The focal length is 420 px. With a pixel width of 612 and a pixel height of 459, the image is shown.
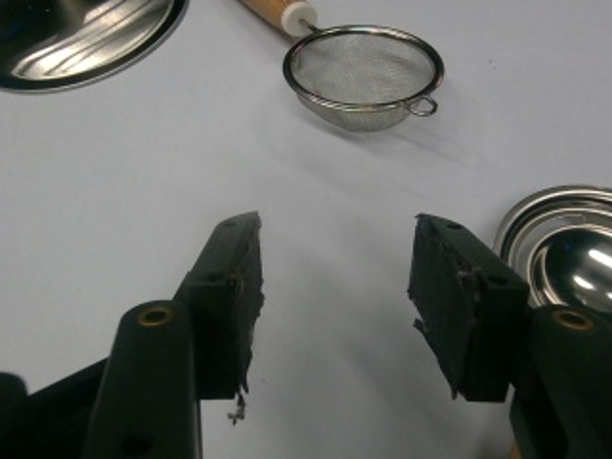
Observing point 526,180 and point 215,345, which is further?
point 526,180

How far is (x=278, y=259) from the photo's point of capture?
0.172 m

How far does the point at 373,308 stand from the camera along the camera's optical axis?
159 mm

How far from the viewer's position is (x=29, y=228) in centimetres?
18.9

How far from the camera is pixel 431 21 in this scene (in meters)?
0.236

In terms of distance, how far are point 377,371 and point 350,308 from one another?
25 millimetres

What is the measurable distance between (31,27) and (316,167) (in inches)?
8.37

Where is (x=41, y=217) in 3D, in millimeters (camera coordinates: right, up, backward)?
(-125, 6, -191)

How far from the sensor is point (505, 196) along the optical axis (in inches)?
7.01

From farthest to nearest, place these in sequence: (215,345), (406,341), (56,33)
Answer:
(56,33) > (406,341) > (215,345)

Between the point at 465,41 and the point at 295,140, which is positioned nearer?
the point at 295,140

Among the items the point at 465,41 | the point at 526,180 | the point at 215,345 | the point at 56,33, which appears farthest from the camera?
the point at 56,33

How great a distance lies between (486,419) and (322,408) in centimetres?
5.4

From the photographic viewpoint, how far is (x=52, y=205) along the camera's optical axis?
0.194 m

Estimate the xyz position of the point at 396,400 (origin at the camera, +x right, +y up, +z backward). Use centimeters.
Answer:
(3.1, -5.9, -14.3)

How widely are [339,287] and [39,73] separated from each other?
217mm

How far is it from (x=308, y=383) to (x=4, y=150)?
199 millimetres

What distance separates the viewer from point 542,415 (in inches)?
2.40

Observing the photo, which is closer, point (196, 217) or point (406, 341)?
point (406, 341)

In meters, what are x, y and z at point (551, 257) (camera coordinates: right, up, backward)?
(0.087, -0.010, -0.149)

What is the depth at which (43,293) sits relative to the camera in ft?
0.565

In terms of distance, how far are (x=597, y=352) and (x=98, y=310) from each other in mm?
166

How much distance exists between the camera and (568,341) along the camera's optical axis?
63mm
